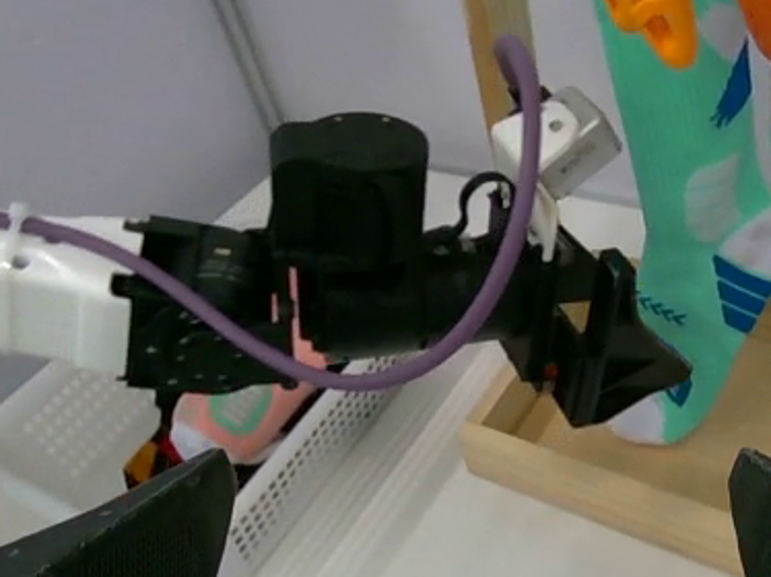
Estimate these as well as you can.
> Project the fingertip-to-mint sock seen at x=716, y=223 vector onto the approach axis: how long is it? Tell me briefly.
Approx. 313 mm.
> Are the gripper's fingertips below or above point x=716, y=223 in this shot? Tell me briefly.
The gripper's fingertips appear below point x=716, y=223 in the shot.
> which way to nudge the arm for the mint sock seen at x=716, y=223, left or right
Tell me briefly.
My answer: right.
